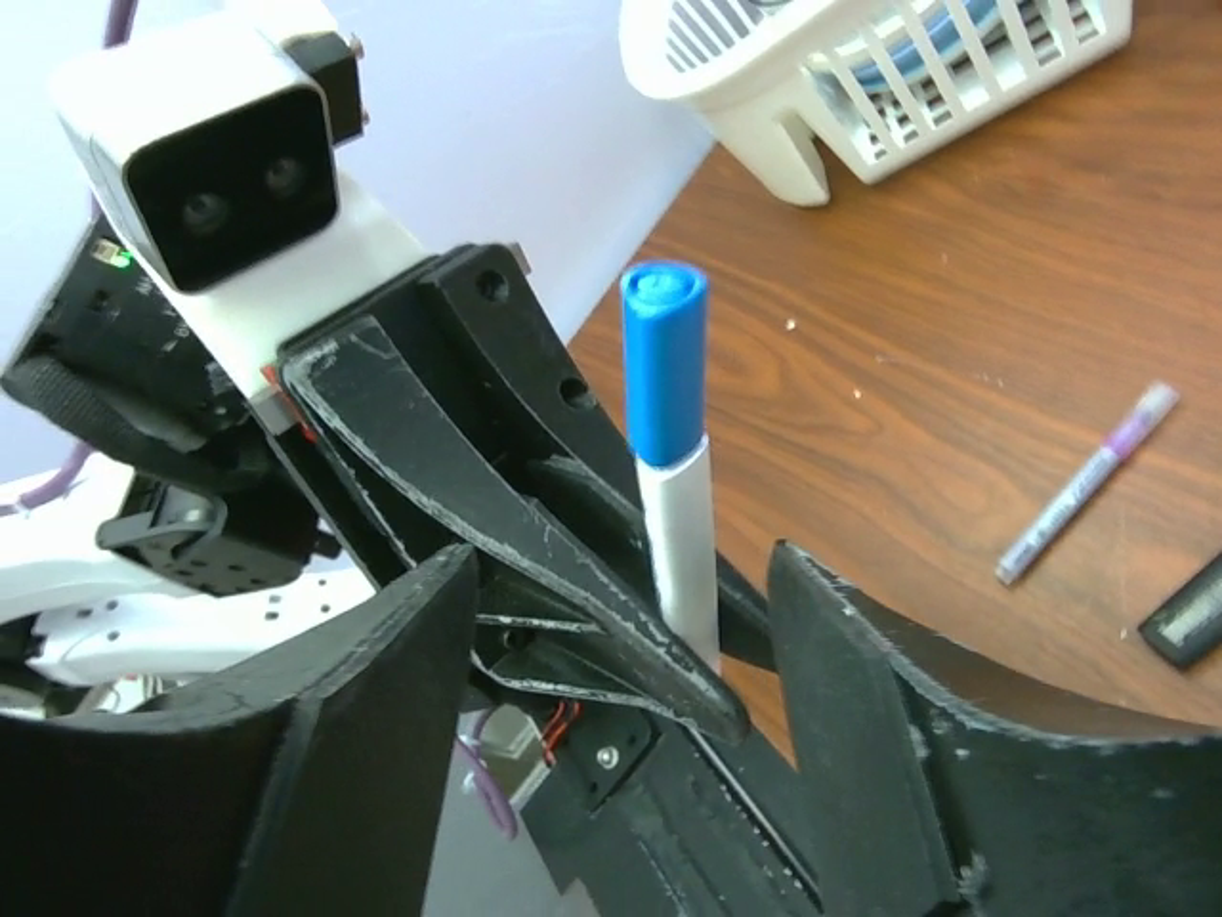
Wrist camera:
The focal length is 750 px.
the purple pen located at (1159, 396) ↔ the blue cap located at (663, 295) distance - 354 mm
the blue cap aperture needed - 11 mm
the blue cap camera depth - 101 mm
